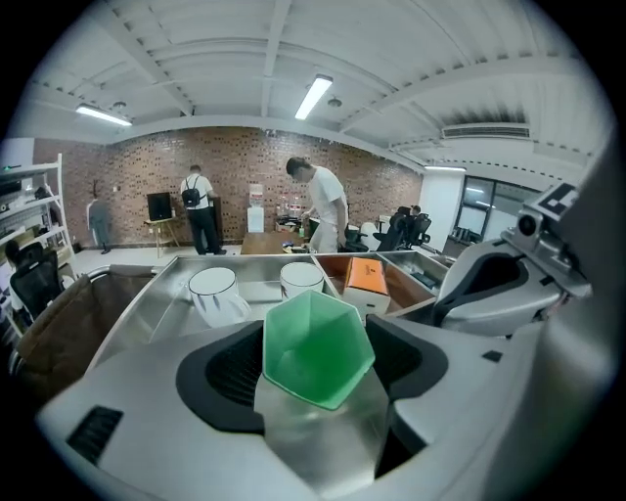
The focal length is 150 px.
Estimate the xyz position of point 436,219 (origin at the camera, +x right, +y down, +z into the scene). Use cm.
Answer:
(396.9, -93.3, 398.1)

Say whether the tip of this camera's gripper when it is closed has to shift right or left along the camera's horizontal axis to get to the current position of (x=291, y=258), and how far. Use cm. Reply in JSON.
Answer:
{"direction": "left", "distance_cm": 6.5}

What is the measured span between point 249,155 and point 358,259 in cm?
316.3

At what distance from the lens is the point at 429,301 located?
236 mm

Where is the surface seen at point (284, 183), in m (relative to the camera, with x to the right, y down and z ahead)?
(-0.650, -1.378, 2.960)

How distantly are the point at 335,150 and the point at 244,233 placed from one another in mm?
2796

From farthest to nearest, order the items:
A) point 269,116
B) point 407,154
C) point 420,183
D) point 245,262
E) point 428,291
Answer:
point 420,183 > point 407,154 > point 269,116 > point 245,262 > point 428,291

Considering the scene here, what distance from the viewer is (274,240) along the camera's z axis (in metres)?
1.498

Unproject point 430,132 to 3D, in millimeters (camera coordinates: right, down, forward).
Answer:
(2396, -2395, 2105)

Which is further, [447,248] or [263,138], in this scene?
[447,248]

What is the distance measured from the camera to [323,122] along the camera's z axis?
267.9 centimetres

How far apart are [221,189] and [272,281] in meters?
3.060

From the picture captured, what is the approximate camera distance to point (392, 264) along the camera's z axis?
37.0 cm

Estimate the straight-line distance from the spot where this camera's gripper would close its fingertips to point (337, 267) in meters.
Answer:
0.309

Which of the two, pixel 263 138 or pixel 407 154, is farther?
pixel 407 154

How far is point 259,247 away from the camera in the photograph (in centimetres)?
126.3

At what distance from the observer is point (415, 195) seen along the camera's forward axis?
4.419 m

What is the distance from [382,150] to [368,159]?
55.7 centimetres

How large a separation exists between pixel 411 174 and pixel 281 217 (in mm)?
4378

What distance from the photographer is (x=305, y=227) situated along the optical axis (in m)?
3.385

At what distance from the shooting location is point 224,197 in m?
2.622

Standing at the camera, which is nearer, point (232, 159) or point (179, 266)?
point (179, 266)

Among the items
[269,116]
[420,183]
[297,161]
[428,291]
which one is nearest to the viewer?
[428,291]

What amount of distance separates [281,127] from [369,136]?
2157 millimetres

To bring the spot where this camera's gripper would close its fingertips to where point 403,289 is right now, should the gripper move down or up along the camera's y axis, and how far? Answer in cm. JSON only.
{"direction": "down", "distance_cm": 4.9}

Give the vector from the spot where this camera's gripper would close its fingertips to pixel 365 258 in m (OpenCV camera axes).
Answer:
(0.130, -0.025, 0.282)

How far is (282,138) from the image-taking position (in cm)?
259.9
